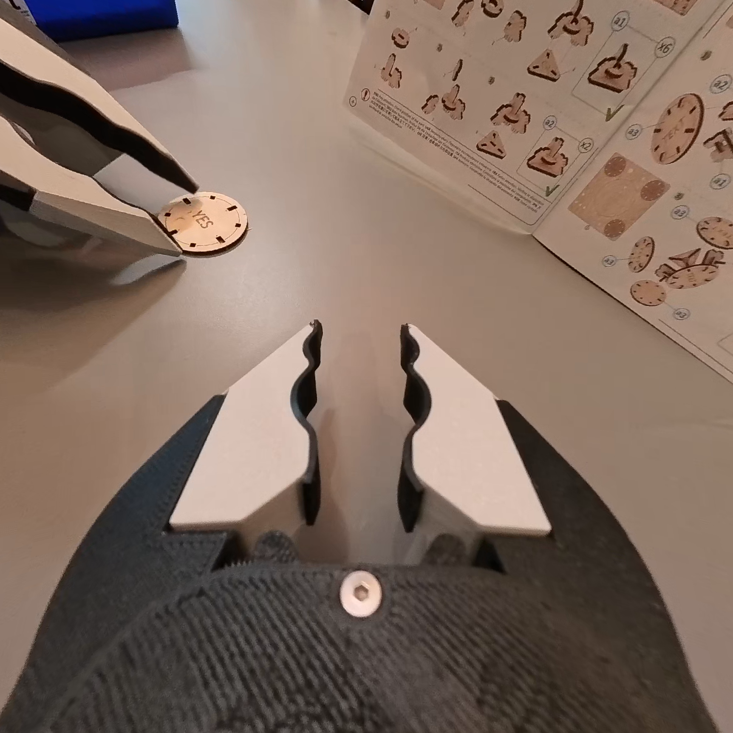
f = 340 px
Tell me: the spot at (266, 476) or the spot at (436, 38), which is nearer the camera?
The spot at (266, 476), it seems.
Is the spot at (358, 24) in front of the disc seen at (205, 224), as seen from the camera?
No.
between the spot at (540, 535) and the spot at (76, 312) which is further from camera
It's the spot at (76, 312).
In this picture, how far from the camera is the spot at (425, 45)?
Approximately 22.1 cm.
depth of the spot at (24, 154)
Its depth is about 13.8 cm.
Please determine how far apart the spot at (425, 45) and the spot at (76, 312) are.
Approximately 26.9 cm.
